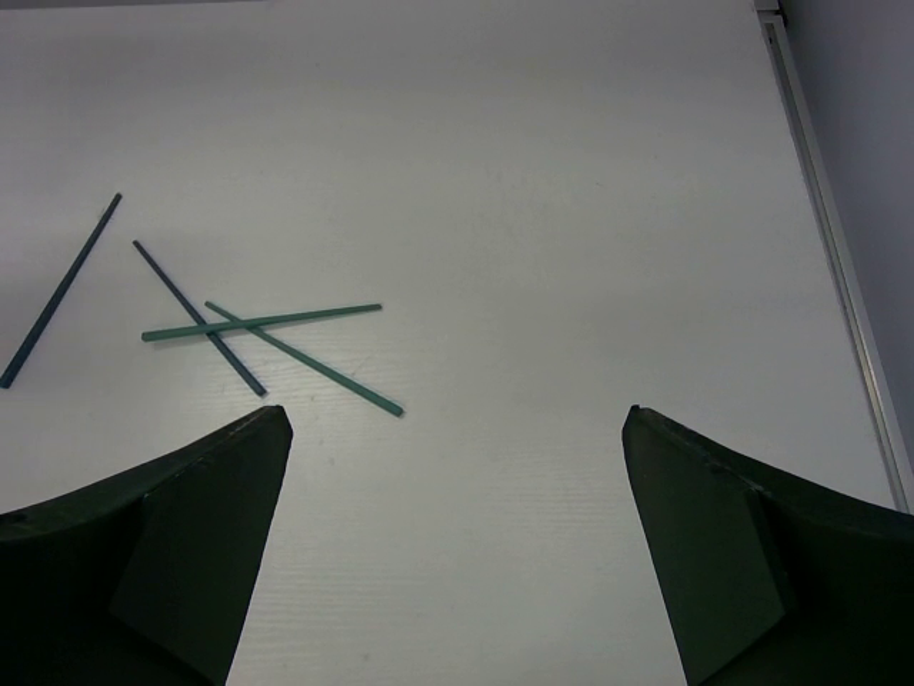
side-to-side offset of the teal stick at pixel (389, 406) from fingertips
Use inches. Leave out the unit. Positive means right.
-1.9

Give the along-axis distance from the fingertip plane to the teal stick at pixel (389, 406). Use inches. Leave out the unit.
6.2

